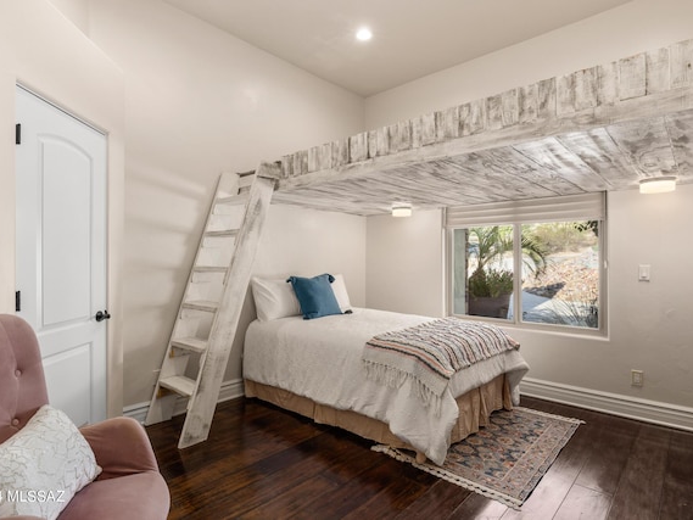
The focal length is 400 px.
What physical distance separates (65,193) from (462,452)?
8.91ft

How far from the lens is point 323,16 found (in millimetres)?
3215

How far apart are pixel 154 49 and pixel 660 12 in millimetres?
3759

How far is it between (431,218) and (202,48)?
8.82ft

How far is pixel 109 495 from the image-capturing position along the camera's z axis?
4.20ft

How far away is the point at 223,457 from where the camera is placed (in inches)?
95.5

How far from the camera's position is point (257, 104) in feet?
12.2

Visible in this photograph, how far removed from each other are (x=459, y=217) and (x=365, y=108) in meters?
1.88

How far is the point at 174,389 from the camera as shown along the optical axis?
108 inches

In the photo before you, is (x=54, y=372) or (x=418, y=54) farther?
(x=418, y=54)

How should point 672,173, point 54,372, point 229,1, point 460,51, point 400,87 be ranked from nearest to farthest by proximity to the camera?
point 54,372, point 672,173, point 229,1, point 460,51, point 400,87

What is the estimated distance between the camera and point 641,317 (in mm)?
3065

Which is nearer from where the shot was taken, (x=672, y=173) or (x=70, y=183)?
(x=70, y=183)

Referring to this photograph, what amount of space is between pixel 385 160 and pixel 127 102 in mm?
1916

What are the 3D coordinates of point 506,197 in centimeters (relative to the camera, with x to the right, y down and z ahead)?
(145, -57, 363)

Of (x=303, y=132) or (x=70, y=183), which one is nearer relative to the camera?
(x=70, y=183)

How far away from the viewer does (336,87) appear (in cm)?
455

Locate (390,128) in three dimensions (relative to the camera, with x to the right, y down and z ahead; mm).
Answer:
(258, -773, 2341)

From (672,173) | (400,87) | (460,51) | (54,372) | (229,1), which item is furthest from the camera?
(400,87)

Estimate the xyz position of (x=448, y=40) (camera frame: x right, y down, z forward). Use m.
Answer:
(0.92, -1.98, 3.59)

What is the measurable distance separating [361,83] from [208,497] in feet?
13.6

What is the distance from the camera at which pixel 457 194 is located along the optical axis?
3364 millimetres

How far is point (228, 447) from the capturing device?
2554mm
